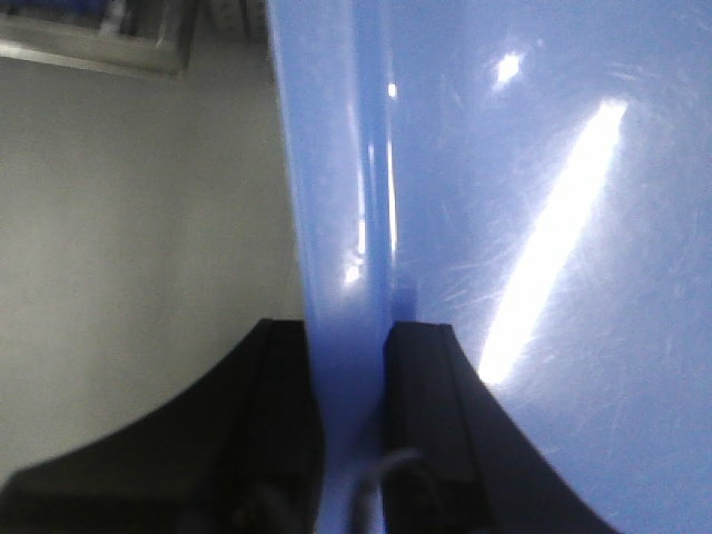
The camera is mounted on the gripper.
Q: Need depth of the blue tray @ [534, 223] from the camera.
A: roughly 15.0 cm
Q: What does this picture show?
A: A dark two-fingered gripper is pinching the edge of a glossy blue object above a plain grey surface.
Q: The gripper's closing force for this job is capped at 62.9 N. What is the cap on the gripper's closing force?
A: 62.9 N
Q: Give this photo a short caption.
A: Gripper holding a shiny blue object
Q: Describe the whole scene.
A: Two black gripper fingers come up from the bottom of the view and close on the rim of a smooth, shiny blue object that fills the right side. Bright light reflects off its scuffed surface. A plain grey surface lies to the left, with part of a blurry metallic-looking item in the top left corner.
